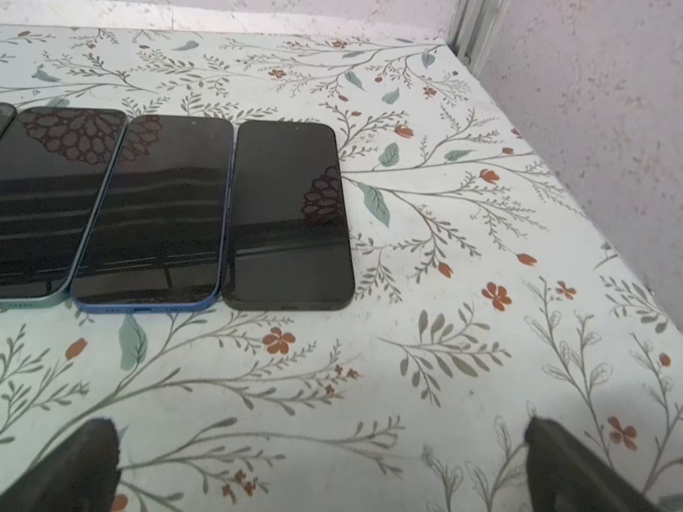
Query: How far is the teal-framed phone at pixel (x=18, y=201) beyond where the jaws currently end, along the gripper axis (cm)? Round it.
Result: About 15 centimetres.
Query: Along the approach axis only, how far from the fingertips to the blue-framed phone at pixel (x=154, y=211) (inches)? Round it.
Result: About 6 inches.
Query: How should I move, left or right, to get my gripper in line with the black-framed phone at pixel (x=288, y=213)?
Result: Left.
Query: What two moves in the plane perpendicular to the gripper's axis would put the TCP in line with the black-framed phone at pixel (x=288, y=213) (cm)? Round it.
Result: Left: 2 centimetres, down: 4 centimetres.
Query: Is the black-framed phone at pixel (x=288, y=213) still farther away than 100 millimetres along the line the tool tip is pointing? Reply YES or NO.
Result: YES.
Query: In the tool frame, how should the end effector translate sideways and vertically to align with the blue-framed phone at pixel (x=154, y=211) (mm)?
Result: Left: 96 millimetres, down: 29 millimetres.
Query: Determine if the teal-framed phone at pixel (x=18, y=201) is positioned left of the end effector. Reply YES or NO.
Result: YES.
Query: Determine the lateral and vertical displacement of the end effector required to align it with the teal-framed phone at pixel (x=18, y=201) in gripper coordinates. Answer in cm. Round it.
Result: Left: 17 centimetres, down: 2 centimetres.
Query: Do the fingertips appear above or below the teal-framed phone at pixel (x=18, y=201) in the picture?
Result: Below.
